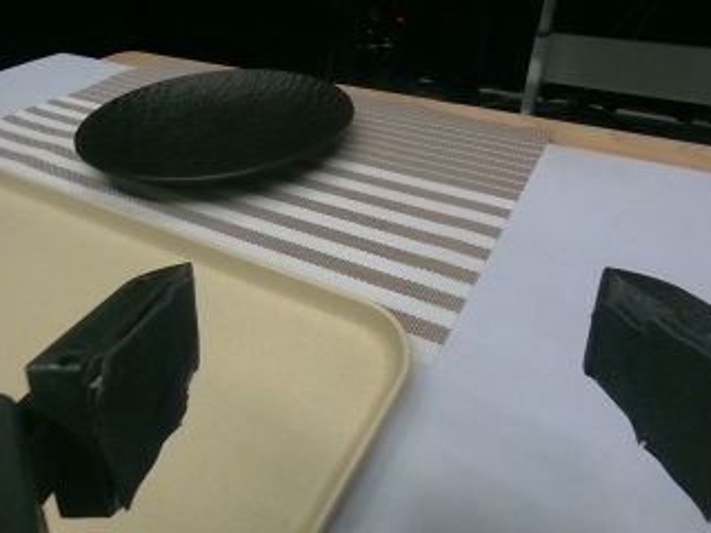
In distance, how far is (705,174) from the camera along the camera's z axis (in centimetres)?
33.6

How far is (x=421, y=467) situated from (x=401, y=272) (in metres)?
0.11

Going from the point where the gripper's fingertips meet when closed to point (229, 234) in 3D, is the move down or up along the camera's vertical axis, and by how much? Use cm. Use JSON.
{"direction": "up", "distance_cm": 2.6}

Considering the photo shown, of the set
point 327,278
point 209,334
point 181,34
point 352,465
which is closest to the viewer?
point 352,465

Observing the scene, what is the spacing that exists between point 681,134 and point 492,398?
79.15 inches

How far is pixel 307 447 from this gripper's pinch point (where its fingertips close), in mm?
93

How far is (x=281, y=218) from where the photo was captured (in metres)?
0.30

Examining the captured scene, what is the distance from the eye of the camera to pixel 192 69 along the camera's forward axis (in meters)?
0.56

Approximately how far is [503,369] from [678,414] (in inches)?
5.45

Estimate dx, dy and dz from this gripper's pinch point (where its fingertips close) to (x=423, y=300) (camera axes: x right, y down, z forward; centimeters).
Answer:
(2.7, 1.1, 12.9)

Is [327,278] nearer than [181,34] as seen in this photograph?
Yes

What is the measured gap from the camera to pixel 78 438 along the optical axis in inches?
2.44

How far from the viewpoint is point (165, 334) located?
0.08 metres

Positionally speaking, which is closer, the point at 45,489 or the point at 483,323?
the point at 45,489

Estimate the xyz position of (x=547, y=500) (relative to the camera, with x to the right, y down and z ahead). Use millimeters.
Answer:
(65, 80, 165)

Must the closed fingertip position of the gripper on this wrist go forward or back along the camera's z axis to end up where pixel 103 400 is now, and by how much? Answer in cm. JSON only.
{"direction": "back", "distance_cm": 5.1}

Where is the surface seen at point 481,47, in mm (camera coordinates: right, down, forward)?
(410, -717, 1584)

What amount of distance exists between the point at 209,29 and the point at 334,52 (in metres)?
0.38

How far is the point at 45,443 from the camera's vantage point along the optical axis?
62 millimetres

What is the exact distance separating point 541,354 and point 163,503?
162mm

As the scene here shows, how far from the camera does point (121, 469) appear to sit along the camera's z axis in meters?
0.07

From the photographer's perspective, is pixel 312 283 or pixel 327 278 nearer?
pixel 312 283

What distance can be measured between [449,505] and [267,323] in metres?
0.11

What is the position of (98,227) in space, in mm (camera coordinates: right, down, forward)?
(-155, -23, 286)

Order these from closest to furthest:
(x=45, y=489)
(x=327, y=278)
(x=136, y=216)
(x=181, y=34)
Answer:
(x=45, y=489) → (x=327, y=278) → (x=136, y=216) → (x=181, y=34)

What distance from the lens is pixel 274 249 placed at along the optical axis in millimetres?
275

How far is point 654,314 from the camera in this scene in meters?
0.08
